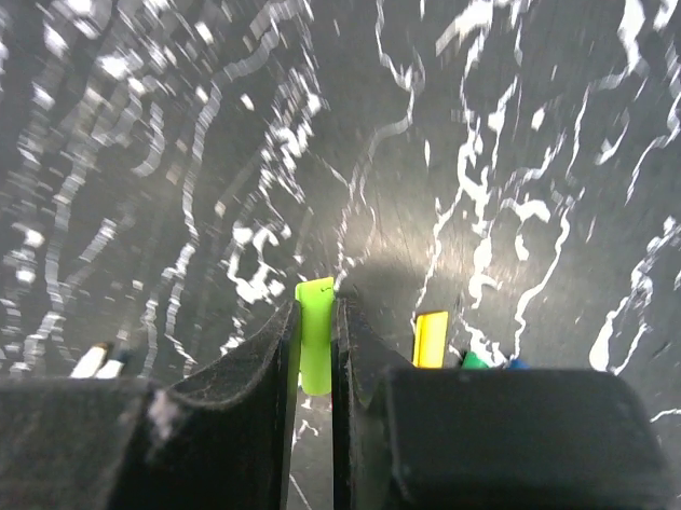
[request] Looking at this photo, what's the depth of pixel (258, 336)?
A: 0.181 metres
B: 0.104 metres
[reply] B: 0.104 metres
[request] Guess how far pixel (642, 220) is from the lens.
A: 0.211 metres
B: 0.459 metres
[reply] A: 0.211 metres
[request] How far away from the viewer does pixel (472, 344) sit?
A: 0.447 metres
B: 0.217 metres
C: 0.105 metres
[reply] B: 0.217 metres
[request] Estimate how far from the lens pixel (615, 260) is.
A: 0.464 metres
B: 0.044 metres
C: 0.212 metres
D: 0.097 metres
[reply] C: 0.212 metres
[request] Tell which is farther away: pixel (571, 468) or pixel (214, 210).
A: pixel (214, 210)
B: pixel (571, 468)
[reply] A: pixel (214, 210)
